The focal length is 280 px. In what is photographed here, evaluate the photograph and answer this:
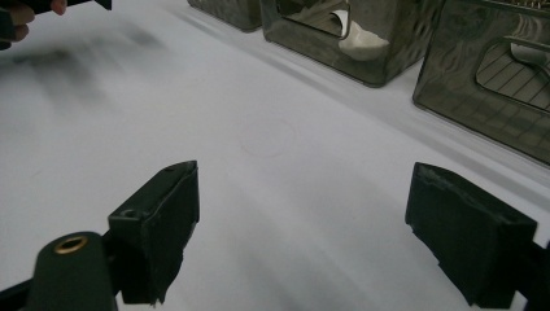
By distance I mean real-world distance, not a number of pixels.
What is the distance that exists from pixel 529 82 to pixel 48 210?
349 mm

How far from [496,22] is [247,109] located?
0.161 metres

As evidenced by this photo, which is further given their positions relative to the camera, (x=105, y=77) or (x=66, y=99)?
(x=105, y=77)

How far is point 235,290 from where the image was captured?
0.130m

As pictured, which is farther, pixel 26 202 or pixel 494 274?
pixel 26 202

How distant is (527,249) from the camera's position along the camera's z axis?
62 millimetres

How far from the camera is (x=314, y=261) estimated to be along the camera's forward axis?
0.447ft

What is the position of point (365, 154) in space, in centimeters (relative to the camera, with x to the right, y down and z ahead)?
(5.8, 0.0, 18.0)

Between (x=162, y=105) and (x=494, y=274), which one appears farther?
(x=162, y=105)

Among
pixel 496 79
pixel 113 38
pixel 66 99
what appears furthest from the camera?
pixel 113 38

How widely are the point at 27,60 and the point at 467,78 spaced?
1.456ft

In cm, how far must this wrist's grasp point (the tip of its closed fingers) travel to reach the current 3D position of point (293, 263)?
5.2

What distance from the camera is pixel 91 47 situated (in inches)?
13.31

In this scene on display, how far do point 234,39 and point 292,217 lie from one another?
23.5cm

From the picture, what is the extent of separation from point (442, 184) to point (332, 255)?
7.3 cm

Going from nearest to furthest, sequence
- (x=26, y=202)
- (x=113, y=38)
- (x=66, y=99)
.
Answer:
(x=26, y=202)
(x=66, y=99)
(x=113, y=38)

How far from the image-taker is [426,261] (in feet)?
0.426

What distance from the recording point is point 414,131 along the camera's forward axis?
190 millimetres

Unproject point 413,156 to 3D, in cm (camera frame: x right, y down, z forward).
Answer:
(8.6, 0.0, 17.5)

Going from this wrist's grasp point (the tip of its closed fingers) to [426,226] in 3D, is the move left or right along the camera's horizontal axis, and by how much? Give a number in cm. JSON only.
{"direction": "right", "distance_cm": 3.8}

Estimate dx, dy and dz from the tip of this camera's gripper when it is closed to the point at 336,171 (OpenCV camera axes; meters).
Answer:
(0.029, 0.003, 0.060)

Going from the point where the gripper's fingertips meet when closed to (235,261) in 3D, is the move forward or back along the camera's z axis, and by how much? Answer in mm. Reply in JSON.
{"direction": "forward", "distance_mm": 28}

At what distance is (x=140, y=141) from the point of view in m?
0.210

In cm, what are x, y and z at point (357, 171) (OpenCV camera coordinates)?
(5.0, 1.0, 17.1)

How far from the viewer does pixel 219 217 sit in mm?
159

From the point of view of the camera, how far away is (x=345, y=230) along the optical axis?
0.146 metres
